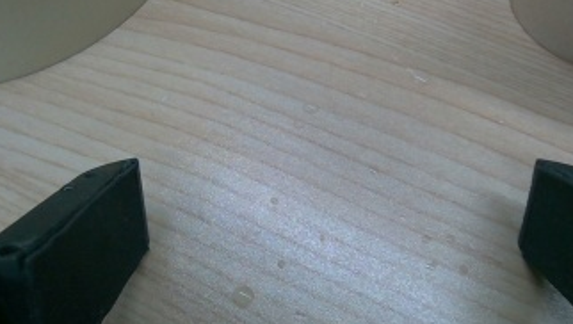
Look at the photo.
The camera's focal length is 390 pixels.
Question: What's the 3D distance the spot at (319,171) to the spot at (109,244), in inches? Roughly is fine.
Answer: 2 in.

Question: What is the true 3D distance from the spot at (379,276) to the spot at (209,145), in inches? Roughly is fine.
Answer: 2 in.

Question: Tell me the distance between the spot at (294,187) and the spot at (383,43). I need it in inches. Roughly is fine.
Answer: 2 in.

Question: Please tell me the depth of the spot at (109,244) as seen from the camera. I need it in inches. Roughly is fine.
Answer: 3 in.

